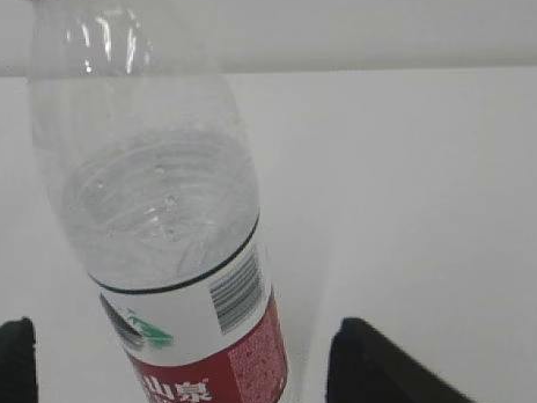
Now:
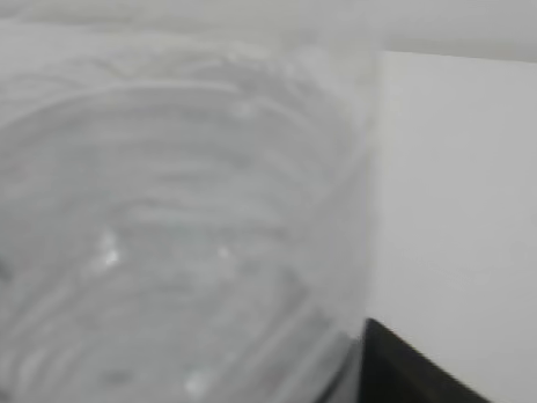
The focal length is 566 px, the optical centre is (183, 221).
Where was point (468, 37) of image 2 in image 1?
[351, 53]
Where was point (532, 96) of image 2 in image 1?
[397, 92]
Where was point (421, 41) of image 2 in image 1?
[319, 59]
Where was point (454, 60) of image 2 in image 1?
[343, 71]
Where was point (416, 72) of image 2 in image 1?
[318, 83]
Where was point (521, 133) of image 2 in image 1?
[390, 120]
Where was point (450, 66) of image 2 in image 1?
[341, 76]
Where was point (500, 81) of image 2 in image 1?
[375, 84]
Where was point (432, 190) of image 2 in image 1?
[334, 166]
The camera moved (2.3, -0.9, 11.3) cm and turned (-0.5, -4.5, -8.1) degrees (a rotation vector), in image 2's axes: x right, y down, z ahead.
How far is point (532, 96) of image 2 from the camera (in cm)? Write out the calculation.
Match in image 1: (397, 92)
Lens distortion: small
Corrected for the turn = (397, 92) rotated by (0.5, 4.5, 8.1) degrees = (467, 118)
Shift in x = 467 − 532 = -65 px
Pixels from centre = 467 − 183 = 284 px
Depth = (focal length × move right − pixels from centre × move ahead) ÷ shift = (566 × 2.3 − 284 × 11.3) ÷ (-65) = (1301.8 − 3209.2) ÷ (-65) = -1907.4 ÷ (-65) = 29.3 cm
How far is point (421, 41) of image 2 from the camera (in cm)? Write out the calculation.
Match in image 1: (319, 59)
Lens distortion: small
Corrected for the turn = (319, 59) rotated by (0.5, 4.5, 8.1) degrees = (390, 74)
Shift in y = 74 − 41 = 33 px
Pixels from centre = 74 − 221 = -147 px
Depth = (focal length × move down − pixels from centre × move ahead) ÷ shift = (566 × (-0.9) − (-147) × 11.3) ÷ 33 = (-509.4 − (-1661.1)) ÷ 33 = 1151.7 ÷ 33 = 34.9 cm
